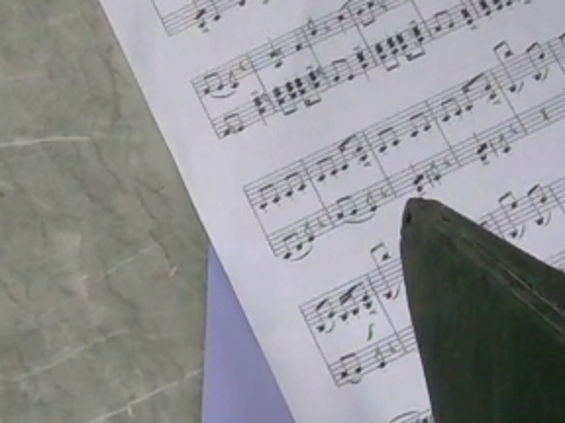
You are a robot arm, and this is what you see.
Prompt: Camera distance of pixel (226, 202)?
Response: 28.5 centimeters.

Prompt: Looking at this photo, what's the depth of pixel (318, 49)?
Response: 29.0 centimeters.

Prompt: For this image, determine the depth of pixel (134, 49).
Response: 28.5 centimeters.

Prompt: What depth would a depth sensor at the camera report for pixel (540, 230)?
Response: 28.9 centimeters.

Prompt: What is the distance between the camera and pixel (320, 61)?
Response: 29.0 centimeters.

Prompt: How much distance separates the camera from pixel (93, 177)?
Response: 28.2 centimeters.

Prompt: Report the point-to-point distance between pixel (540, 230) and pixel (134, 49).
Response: 14.6 centimeters.

